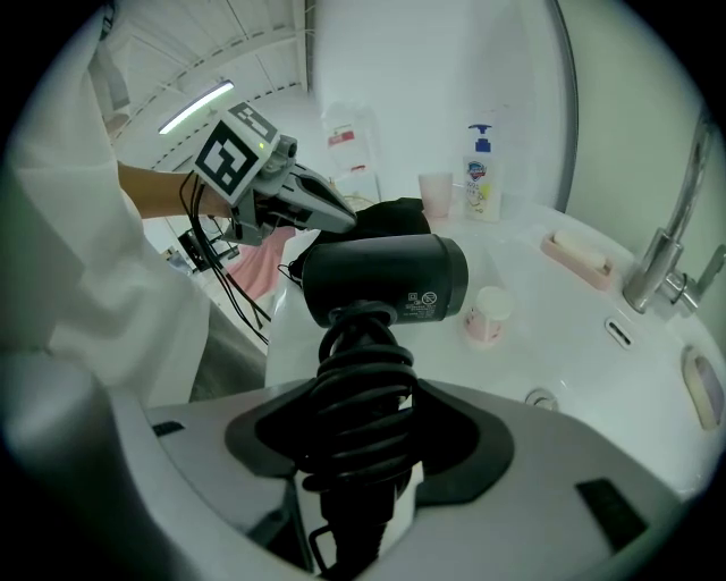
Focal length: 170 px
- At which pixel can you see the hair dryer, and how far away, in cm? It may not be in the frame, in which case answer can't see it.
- 385,276, 11.6 centimetres
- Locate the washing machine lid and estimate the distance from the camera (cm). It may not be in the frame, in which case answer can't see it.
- can't see it
